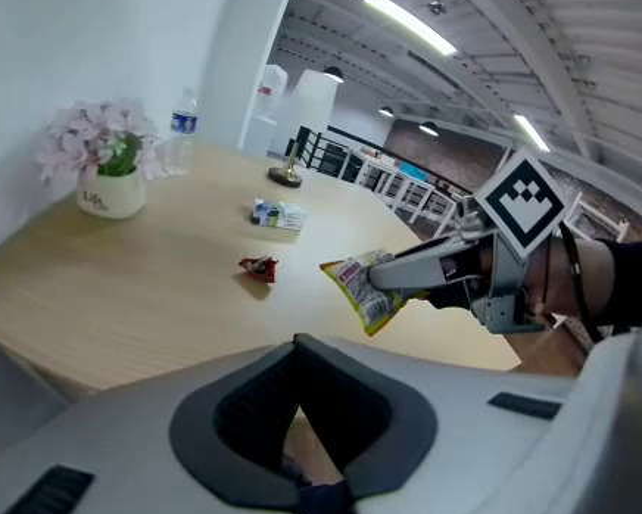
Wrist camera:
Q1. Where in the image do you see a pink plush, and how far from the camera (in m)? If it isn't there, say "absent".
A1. absent

Q2. Find a packet. Give the pixel, then the depth in m. If it isn't there, say "absent".
A2. x=362, y=287, 0.23 meters

